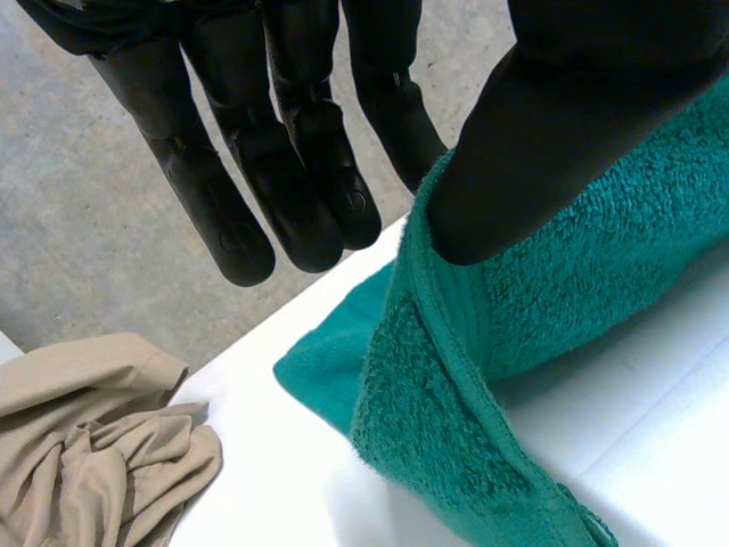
Which one is farther, camera-wise: the surface at x=359, y=259 or the surface at x=68, y=473? The surface at x=359, y=259
in the picture how much farther away the surface at x=144, y=332 is than the surface at x=615, y=327 16.9 inches
Please report how much more distance separates the camera from the surface at x=87, y=487 than from the surface at x=649, y=448. 5.4 inches
distance from camera to the surface at x=412, y=509? 8.3 inches
What's the as-the-crow-flies distance from the surface at x=68, y=473 to the surface at x=649, y=448? 14.0 inches
